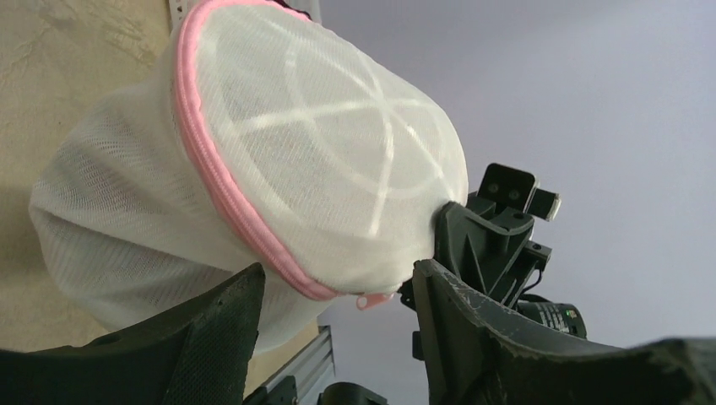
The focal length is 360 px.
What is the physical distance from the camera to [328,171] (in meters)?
0.139

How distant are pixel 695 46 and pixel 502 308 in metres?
0.803

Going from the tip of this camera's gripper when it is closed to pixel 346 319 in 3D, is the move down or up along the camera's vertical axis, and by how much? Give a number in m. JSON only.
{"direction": "down", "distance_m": 0.200}

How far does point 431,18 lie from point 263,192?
71.2 cm

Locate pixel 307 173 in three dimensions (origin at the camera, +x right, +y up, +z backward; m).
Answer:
(-0.021, 0.012, -0.134)

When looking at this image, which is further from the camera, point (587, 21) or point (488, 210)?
point (587, 21)

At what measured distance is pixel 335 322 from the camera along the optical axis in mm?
725

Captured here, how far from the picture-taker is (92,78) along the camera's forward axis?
27.8cm

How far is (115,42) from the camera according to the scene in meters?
0.304

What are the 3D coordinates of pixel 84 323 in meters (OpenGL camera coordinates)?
(-0.193, -0.082, -0.249)

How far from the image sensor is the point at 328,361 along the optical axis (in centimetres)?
70.3

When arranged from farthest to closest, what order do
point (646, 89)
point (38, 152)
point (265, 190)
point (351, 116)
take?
point (646, 89)
point (38, 152)
point (351, 116)
point (265, 190)

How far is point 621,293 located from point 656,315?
2.48 inches

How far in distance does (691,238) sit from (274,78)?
0.761m

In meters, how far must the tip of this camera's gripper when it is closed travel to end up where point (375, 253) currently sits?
0.014

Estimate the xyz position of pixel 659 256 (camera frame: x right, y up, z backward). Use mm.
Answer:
(508, -86, -616)

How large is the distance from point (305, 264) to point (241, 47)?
8.4 centimetres

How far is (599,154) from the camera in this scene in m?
0.642

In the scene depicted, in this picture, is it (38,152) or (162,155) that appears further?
(38,152)

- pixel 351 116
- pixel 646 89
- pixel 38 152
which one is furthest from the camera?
pixel 646 89

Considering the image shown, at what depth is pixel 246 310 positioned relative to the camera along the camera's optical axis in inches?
4.79

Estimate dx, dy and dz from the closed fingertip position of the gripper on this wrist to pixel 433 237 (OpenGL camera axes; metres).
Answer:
(0.043, 0.009, -0.033)

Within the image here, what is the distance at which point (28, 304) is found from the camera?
21.7 centimetres

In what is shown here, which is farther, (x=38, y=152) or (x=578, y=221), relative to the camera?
(x=578, y=221)

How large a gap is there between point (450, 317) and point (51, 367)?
0.089 m

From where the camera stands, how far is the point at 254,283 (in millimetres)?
130

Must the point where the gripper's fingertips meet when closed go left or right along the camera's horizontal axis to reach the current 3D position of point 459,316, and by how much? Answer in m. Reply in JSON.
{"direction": "right", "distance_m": 0.033}
